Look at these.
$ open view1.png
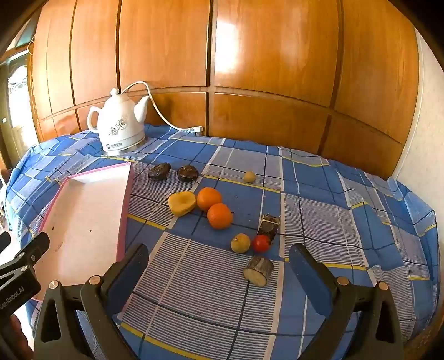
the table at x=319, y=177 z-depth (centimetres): 37.7
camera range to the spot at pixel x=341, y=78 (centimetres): 31.1
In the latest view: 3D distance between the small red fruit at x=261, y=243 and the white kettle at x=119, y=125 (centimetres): 44.2
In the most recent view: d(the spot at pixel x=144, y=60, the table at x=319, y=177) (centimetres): 66.2
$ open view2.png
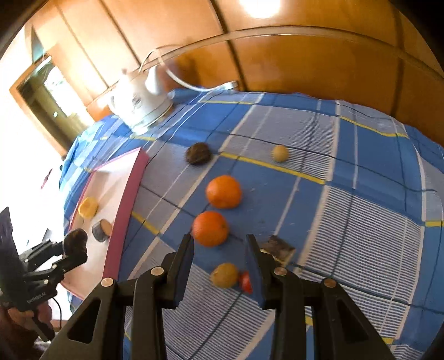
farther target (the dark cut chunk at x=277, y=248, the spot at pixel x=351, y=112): spot at pixel x=351, y=112
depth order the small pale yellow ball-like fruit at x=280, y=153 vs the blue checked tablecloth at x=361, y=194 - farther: small pale yellow ball-like fruit
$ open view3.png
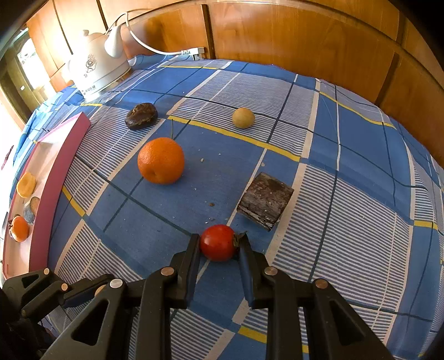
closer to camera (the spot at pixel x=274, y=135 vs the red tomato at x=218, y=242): red tomato at x=218, y=242
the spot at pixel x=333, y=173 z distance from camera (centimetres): 13.8
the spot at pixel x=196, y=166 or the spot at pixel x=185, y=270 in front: spot at pixel x=185, y=270
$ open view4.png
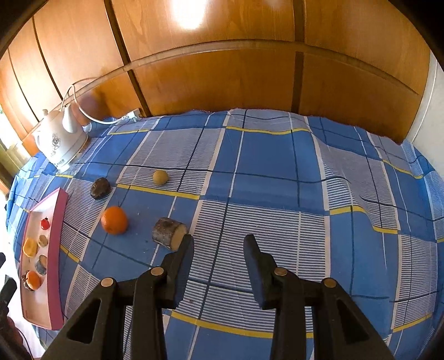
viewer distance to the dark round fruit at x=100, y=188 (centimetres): 24.6
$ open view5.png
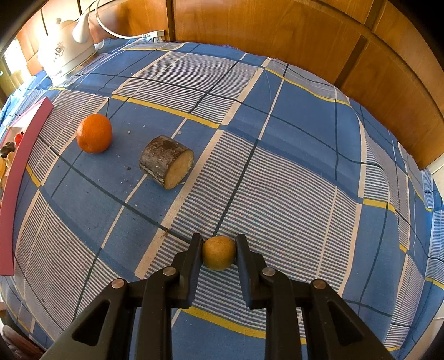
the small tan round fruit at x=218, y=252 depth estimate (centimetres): 10.4
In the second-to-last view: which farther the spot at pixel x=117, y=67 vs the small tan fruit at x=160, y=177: spot at pixel x=117, y=67
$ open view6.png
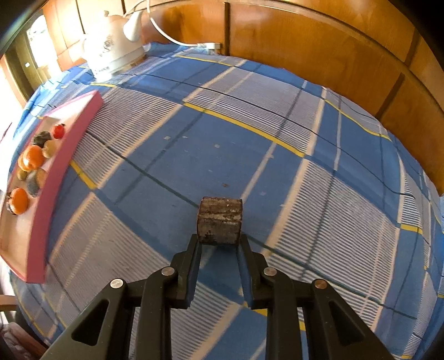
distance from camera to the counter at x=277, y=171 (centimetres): 15.8
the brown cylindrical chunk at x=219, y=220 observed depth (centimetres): 10.2
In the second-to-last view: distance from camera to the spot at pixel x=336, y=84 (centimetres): 22.8
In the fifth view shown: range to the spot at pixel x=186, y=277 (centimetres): 7.3
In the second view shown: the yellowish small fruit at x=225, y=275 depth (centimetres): 14.5
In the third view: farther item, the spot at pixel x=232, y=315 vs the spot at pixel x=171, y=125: spot at pixel x=171, y=125
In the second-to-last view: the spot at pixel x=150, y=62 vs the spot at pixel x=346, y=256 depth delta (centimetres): 8.7
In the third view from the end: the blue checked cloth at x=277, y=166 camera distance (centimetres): 24.2
